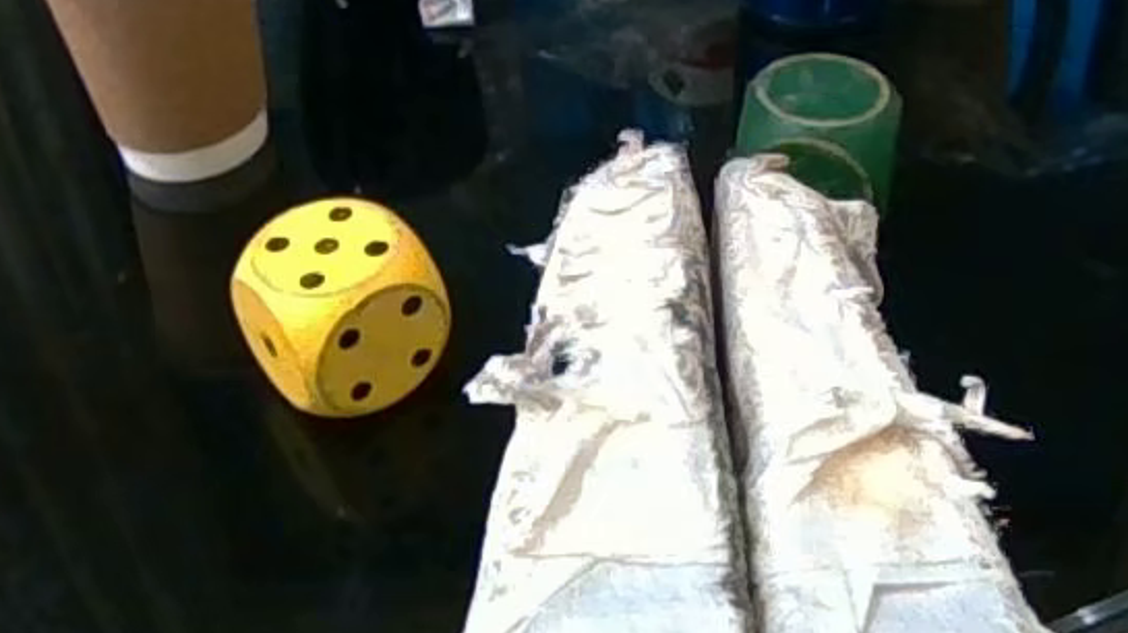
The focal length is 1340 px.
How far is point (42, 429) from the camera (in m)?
0.417
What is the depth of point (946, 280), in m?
0.448
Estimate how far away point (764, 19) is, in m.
0.578
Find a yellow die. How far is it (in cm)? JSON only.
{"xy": [338, 286], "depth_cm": 38.3}
